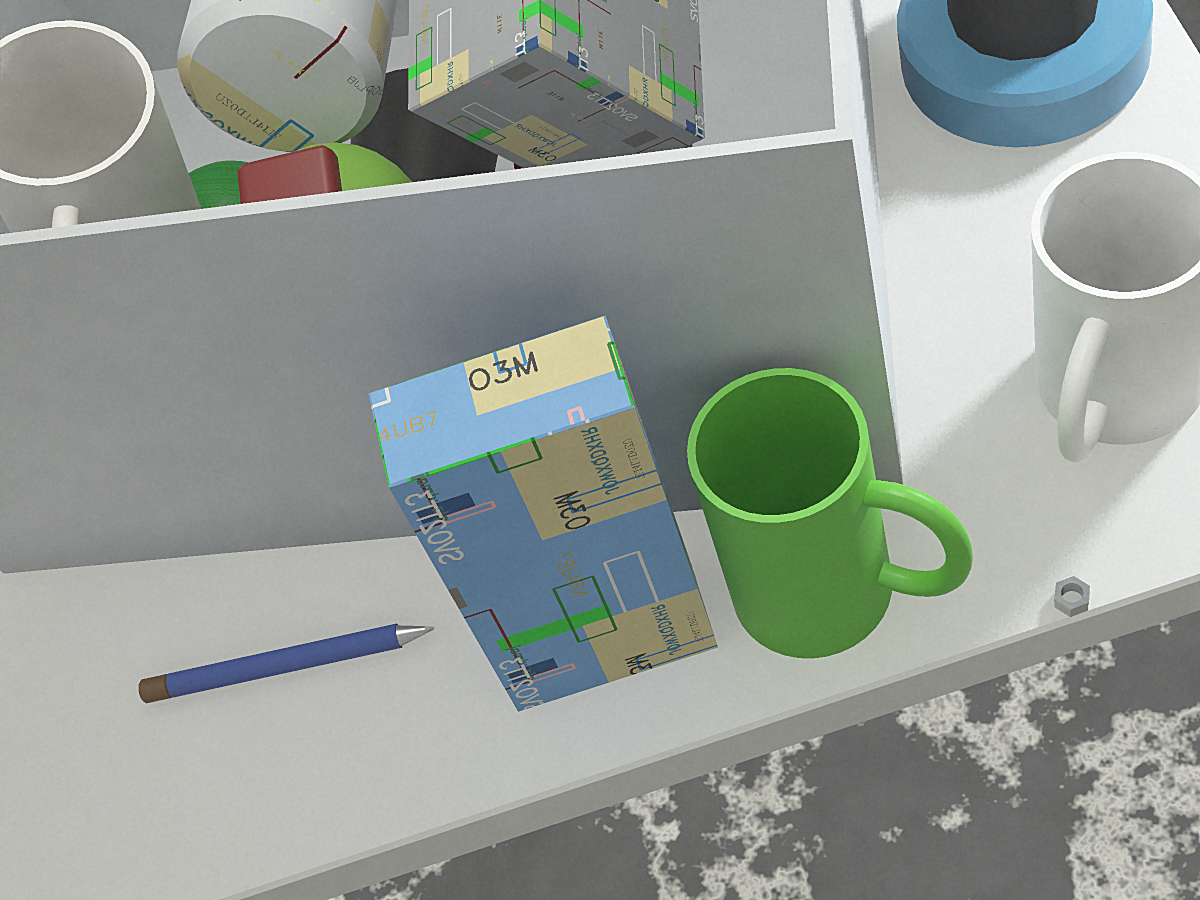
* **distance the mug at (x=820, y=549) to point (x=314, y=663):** 23.1 cm
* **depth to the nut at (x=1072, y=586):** 75.6 cm
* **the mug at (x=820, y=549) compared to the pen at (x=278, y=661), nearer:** the mug
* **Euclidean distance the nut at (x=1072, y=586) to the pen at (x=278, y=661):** 32.2 cm
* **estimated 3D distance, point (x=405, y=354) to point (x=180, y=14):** 35.1 cm
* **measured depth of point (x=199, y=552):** 85.1 cm
